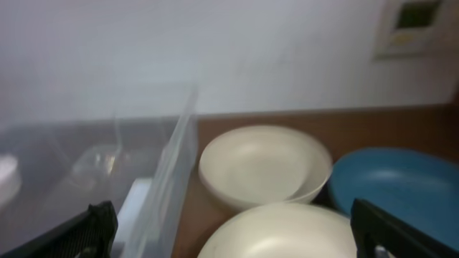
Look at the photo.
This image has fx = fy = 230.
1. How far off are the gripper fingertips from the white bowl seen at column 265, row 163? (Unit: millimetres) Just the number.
344
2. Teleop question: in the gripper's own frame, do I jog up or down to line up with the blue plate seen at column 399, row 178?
down
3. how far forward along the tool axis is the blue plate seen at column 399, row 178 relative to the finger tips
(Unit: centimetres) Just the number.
22.2
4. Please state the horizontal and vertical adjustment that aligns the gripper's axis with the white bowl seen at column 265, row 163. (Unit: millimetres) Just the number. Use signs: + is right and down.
69, 167
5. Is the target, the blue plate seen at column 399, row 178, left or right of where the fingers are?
right
